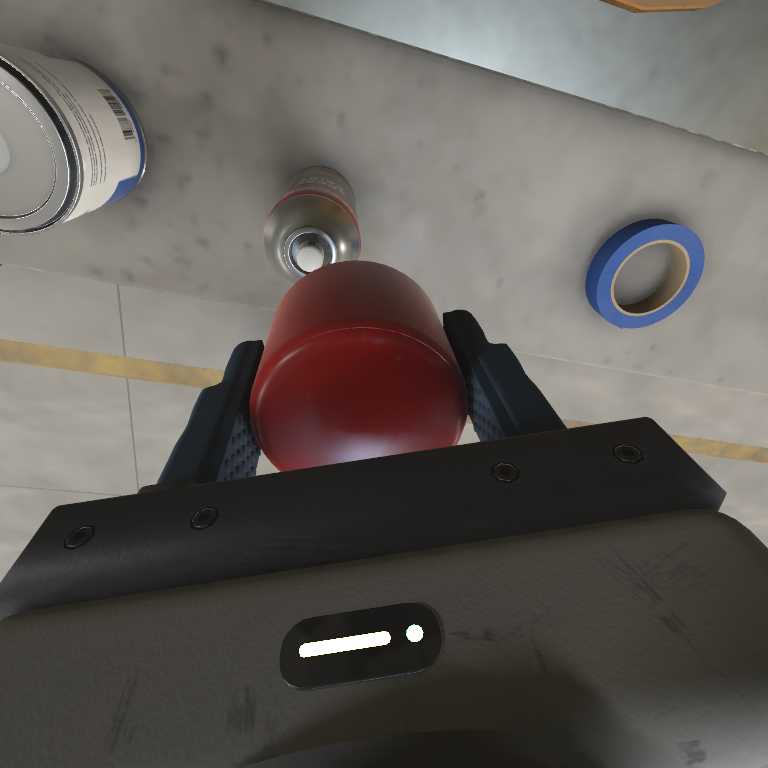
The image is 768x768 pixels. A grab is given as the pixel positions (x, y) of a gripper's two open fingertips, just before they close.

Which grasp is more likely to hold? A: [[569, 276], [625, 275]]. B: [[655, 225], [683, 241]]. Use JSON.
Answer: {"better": "A", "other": "too_narrow"}

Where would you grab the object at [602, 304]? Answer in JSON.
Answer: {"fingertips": [[655, 252], [685, 214]]}

